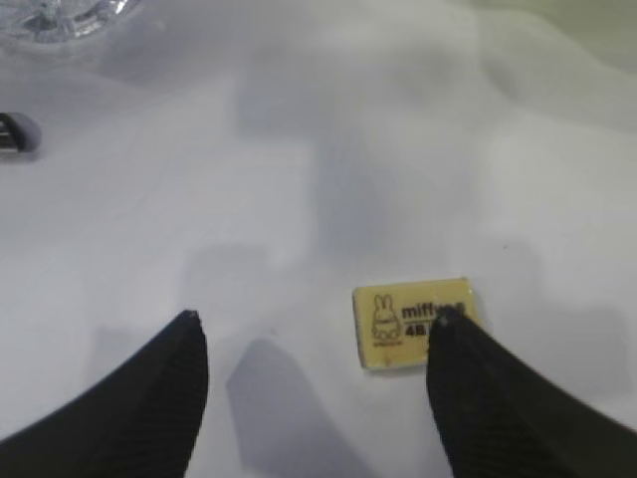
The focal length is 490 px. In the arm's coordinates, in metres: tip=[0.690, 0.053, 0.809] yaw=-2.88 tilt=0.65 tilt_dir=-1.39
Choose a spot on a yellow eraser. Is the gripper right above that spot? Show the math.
Yellow eraser: pixel (413, 323)
Going straight down, the gripper lands at: (310, 323)
Offset right in the picture ≈ 0.027 m
Offset up in the picture ≈ 0.000 m
Picture right, in the arm's axes = (cos(yaw), sin(yaw)) = (cos(-2.88), sin(-2.88)) = (-0.966, -0.259)
Picture up, in the arm's axes = (-sin(yaw), cos(yaw)) = (0.259, -0.966)
Move = offset right × picture right + offset up × picture up = 0.027 × (-0.966, -0.259) + 0.000 × (0.259, -0.966) = (-0.026, -0.007) m
Target = tip + move = (0.690, 0.053) + (-0.026, -0.007) = (0.664, 0.046) m
Length of the move = √((-0.026)² + (-0.007)²) = 0.027 m
Lined up (within 0.02 m)? 0.027 ≥ 0.02, so no
